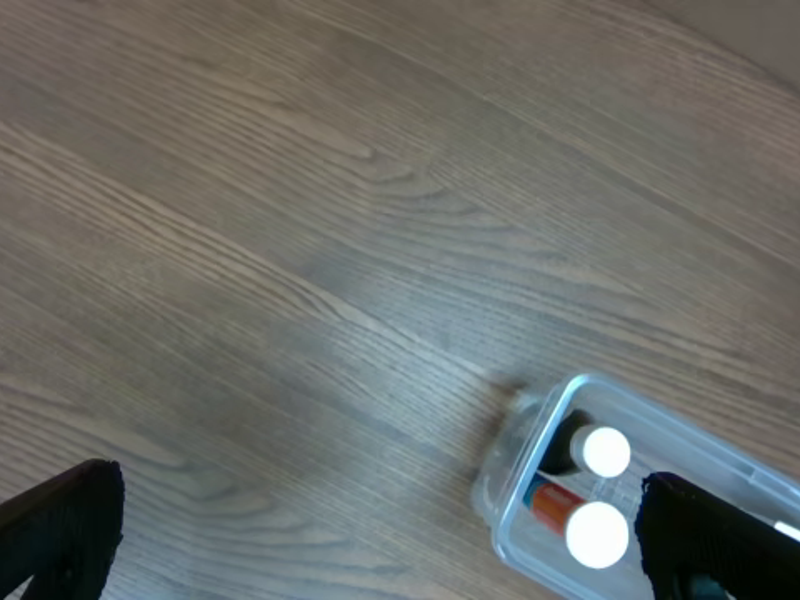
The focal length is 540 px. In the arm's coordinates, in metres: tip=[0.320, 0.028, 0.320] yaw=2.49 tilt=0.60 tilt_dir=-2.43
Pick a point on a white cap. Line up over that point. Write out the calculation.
White cap: at (597, 525)
Spot straight below the gripper: (316, 399)
Gap right in the image ≈ 0.149 m
Gap up in the image ≈ -0.061 m
Image right, in the arm's axes = (cos(yaw), sin(yaw)) = (cos(2.49), sin(2.49)) = (-0.795, 0.606)
Image up, in the arm's axes = (-sin(yaw), cos(yaw)) = (-0.606, -0.795)
Move = gap right · image right + gap up · image up = 0.149 · (-0.795, 0.606) + (-0.061) · (-0.606, -0.795) = (-0.081, 0.139) m
Target = tip + move = (0.320, 0.028) + (-0.081, 0.139) = (0.239, 0.167) m
Length of the move = √((-0.081)² + 0.139²) = 0.161 m
Already lined up (within 0.02 m)? 0.161 ≥ 0.02, so no
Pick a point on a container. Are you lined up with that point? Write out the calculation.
Container: at (674, 447)
Spot straight below the gripper: (316, 399)
Gap right in the image ≈ 0.294 m
Gap up in the image ≈ -0.040 m
Image right, in the arm's axes = (cos(yaw), sin(yaw)) = (cos(2.49), sin(2.49)) = (-0.795, 0.606)
Image up, in the arm's axes = (-sin(yaw), cos(yaw)) = (-0.606, -0.795)
Move = gap right · image right + gap up · image up = 0.294 · (-0.795, 0.606) + (-0.040) · (-0.606, -0.795) = (-0.209, 0.210) m
Target = tip + move = (0.320, 0.028) + (-0.209, 0.210) = (0.111, 0.238) m
Length of the move = √((-0.209)² + 0.210²) = 0.296 m
Lined up (within 0.02 m)? 0.296 ≥ 0.02, so no
